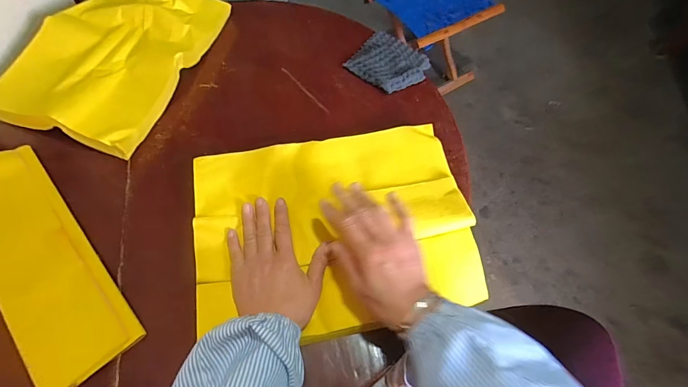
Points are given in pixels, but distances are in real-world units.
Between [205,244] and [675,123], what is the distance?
5.198 ft

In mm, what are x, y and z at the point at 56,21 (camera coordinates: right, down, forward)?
(-494, -297, 631)

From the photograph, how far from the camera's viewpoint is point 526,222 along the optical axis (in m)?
1.112

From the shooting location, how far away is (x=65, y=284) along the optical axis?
1.467 feet

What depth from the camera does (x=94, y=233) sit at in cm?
49.0

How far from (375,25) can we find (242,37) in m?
1.301

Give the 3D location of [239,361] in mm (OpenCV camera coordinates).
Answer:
(-94, 152, 331)

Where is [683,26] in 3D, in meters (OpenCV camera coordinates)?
(1.149, -0.565, 1.243)

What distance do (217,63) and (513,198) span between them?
0.922 metres

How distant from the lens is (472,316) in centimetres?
34.8

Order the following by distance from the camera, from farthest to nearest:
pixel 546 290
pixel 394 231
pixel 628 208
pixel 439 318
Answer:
pixel 628 208, pixel 546 290, pixel 394 231, pixel 439 318

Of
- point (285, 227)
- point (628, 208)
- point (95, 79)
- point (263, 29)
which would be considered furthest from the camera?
point (628, 208)

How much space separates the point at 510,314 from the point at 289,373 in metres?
0.399

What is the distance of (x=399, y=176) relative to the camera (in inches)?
20.70

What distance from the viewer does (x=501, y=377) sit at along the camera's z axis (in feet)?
0.992

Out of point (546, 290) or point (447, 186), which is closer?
point (447, 186)

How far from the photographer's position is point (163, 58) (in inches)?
23.82

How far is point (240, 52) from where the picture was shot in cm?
67.2

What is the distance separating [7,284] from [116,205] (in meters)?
0.147

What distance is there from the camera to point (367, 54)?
658 mm

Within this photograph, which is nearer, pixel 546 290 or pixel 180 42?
pixel 180 42

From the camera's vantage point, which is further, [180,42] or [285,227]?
[180,42]

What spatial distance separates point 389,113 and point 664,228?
120.7 cm
